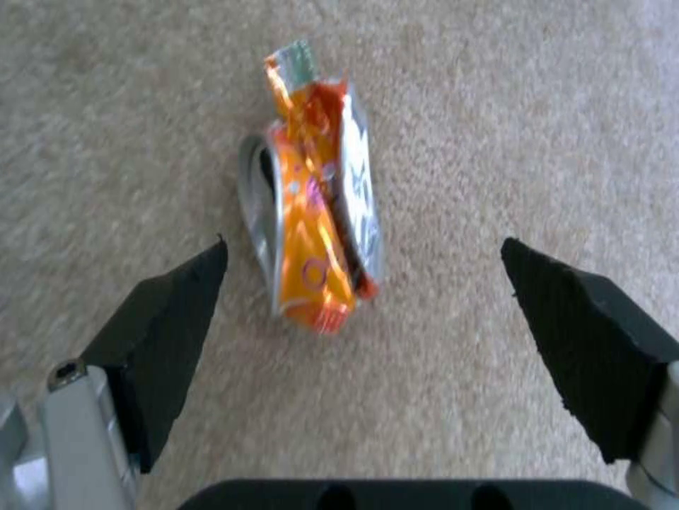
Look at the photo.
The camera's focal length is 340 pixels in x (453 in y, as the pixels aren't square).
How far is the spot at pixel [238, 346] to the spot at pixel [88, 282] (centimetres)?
6.4 centimeters.

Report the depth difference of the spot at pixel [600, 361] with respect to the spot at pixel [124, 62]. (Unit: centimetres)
-6.8 centimeters.

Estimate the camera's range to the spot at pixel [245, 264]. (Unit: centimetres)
16.4 centimeters.

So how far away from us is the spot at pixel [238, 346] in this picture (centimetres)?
16.0 centimeters.

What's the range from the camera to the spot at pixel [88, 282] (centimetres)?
13.9 centimeters.

